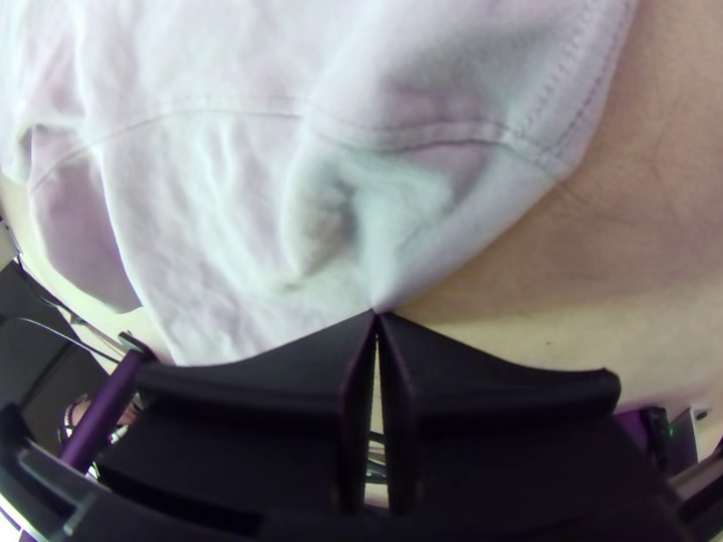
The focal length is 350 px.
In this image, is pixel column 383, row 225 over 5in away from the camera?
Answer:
no
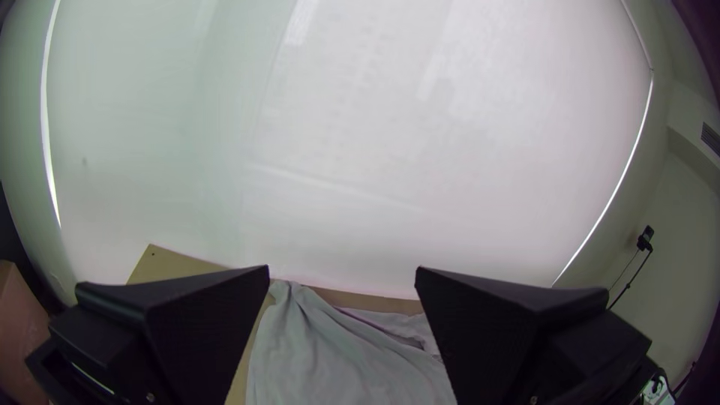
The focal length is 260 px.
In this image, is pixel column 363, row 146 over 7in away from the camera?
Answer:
yes
